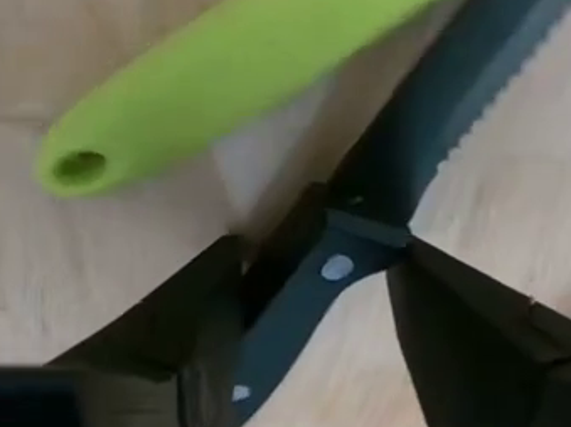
1. Suppose the gripper slides to the right. Is it moving toward the black-handled knife located at x=494, y=42?
Yes.
2. In image coordinates, is the black-handled knife located at x=494, y=42 located right or left of the green spoon located at x=292, y=26?
Right.
3. Quick one: down or up in the image to get the gripper lined up with the black-handled knife located at x=494, y=42?
Up.
